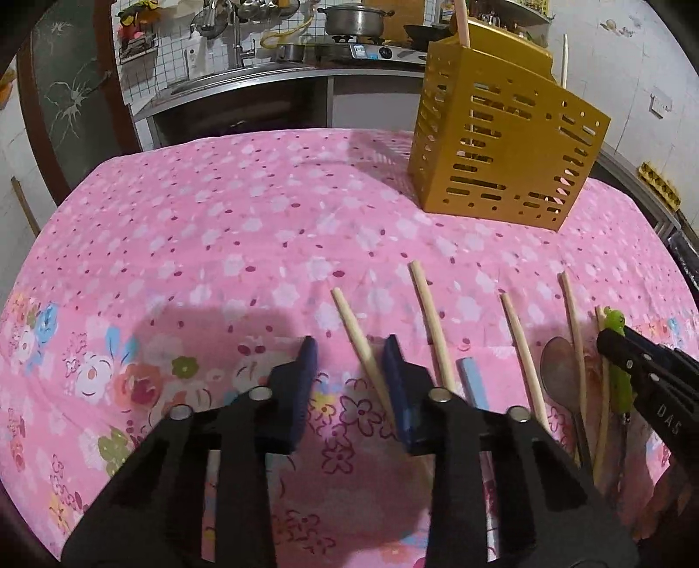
From where the picture was taken, the spot at pixel 286,329 is about 5.2 inches away.
In camera coordinates, the spot at pixel 299,331 has a depth of 5.2 inches.
From where the picture was taken, the spot at pixel 521,410 is about 2.5 inches away.
Of the spot at pixel 435,138 and the spot at pixel 279,475, the more distant from the viewpoint is the spot at pixel 435,138.
